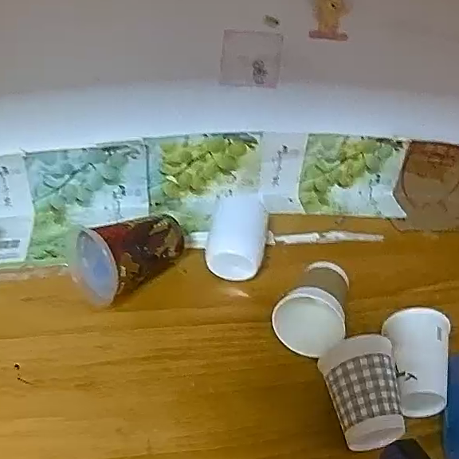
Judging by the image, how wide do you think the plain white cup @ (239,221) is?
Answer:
around 2.5 inches
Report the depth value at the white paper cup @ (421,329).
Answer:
around 16.1 inches
